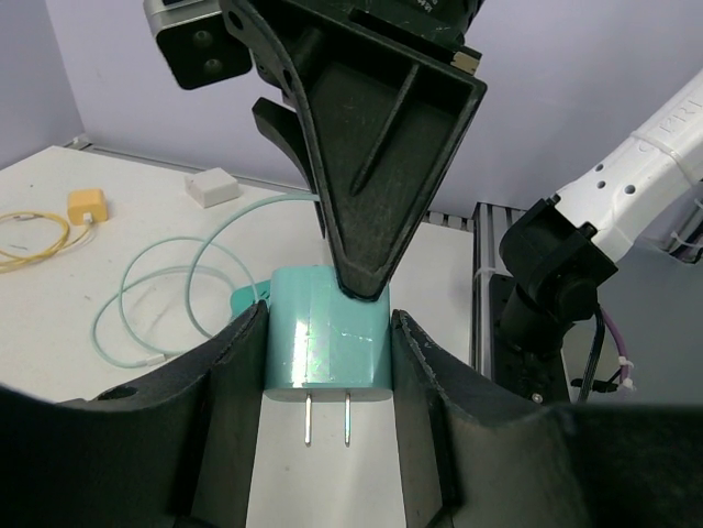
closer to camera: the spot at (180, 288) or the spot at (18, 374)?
the spot at (18, 374)

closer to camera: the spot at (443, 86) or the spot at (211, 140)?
the spot at (443, 86)

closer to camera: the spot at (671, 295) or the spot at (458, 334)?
the spot at (458, 334)

